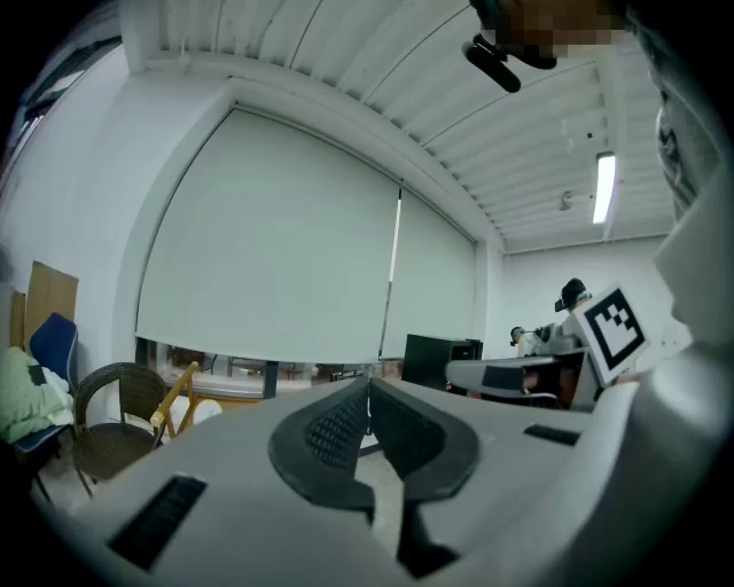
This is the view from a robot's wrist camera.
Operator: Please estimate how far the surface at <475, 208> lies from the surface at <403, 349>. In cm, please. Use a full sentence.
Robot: The actual distance between the surface at <475, 208> and the surface at <403, 349> is close to 229.6 cm.
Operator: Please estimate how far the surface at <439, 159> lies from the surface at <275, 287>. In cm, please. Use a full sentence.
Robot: The actual distance between the surface at <439, 159> and the surface at <275, 287> is close to 218.5 cm.
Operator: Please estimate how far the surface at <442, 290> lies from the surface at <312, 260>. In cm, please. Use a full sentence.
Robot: The actual distance between the surface at <442, 290> and the surface at <312, 260> is close to 159.5 cm.
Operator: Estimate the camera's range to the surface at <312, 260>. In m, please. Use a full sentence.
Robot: Along the camera's viewing axis, the surface at <312, 260> is 1.168 m out.
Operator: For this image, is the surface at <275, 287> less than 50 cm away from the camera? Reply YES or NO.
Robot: NO.
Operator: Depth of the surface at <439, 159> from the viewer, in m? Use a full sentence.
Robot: In camera coordinates, the surface at <439, 159> has a depth of 1.645 m.
